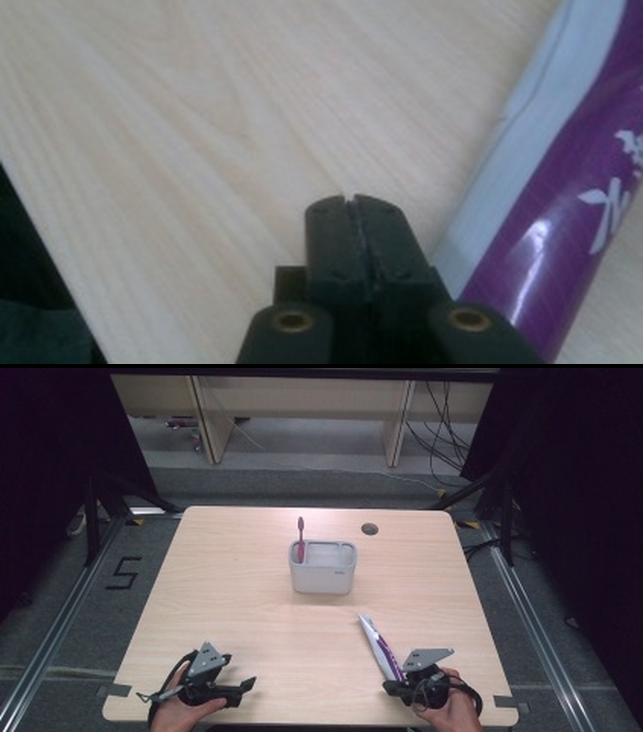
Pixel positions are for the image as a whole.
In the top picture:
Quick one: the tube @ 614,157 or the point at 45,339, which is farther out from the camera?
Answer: point at 45,339
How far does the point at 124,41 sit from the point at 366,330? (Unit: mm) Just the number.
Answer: 132
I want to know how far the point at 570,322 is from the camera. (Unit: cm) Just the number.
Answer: 10.8
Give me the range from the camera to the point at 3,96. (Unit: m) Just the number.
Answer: 0.163
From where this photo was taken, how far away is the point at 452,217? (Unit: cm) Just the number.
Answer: 12.2
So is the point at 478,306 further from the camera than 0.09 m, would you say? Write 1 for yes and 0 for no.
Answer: 0
